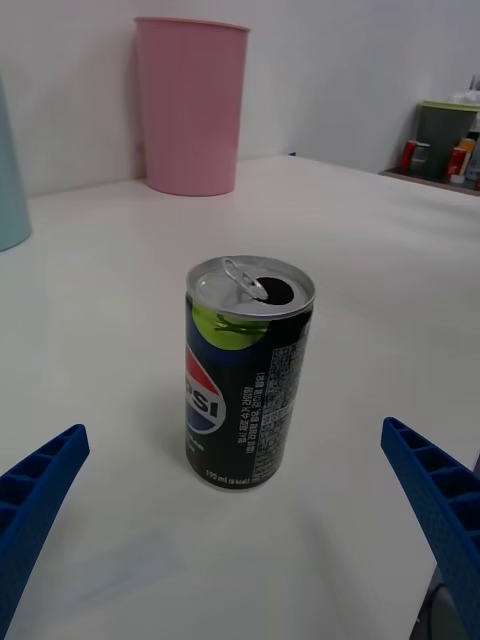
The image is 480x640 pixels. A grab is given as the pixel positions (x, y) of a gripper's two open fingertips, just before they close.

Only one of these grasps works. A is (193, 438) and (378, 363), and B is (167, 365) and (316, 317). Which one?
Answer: B

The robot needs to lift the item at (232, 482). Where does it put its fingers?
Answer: [[162, 330], [329, 346]]

